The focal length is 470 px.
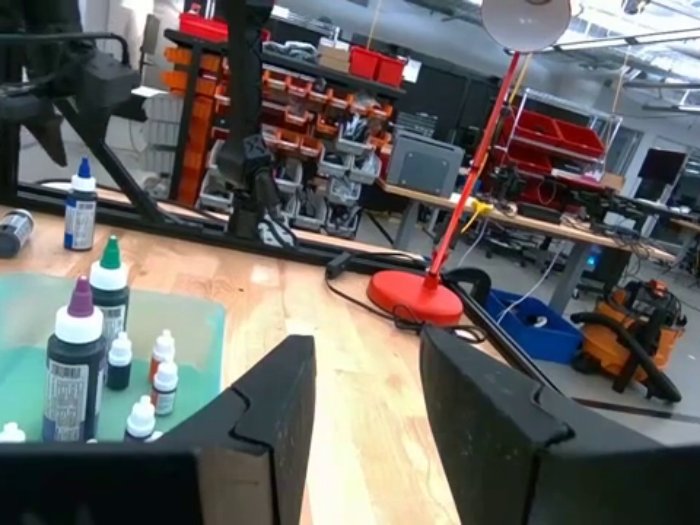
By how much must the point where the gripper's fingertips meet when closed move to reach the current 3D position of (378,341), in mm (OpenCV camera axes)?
(30, 78, 469)

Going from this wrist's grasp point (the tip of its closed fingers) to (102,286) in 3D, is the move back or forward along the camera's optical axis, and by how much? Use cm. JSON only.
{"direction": "forward", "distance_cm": 23.9}

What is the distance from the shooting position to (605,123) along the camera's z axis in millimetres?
4810

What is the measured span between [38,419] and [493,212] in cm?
226.7

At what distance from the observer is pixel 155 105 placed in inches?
99.37

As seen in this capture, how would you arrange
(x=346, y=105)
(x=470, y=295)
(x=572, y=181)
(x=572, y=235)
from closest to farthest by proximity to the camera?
(x=470, y=295) → (x=346, y=105) → (x=572, y=235) → (x=572, y=181)

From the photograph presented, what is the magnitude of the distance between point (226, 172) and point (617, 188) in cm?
376.9

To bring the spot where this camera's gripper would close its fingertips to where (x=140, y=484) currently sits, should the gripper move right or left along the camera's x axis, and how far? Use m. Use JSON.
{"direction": "left", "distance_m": 0.020}

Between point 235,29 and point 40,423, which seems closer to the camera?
point 40,423

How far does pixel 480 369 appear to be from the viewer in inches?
3.25

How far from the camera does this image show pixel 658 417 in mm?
2382

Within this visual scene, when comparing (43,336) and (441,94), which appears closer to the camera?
(43,336)

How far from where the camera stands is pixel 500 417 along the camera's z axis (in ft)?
0.228

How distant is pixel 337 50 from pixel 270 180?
5.307 ft

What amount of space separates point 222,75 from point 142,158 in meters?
0.755

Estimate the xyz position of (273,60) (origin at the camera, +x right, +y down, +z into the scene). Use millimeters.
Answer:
(-348, -913, 2108)

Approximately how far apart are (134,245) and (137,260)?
0.051 m

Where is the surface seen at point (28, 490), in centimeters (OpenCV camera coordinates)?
(-2.4, 1.7, 3.4)

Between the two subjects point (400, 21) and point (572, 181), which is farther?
point (400, 21)

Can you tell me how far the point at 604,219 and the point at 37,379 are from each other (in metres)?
3.889

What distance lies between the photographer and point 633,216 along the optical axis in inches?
142.56

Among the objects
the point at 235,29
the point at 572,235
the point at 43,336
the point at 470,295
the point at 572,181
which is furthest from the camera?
the point at 572,181

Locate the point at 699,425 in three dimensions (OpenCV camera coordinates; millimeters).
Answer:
(1746, 815, 2431)

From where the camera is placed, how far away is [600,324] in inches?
103.85

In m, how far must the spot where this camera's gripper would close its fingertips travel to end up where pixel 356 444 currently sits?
0.317

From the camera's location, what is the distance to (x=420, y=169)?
7.598 feet

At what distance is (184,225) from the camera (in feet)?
2.330
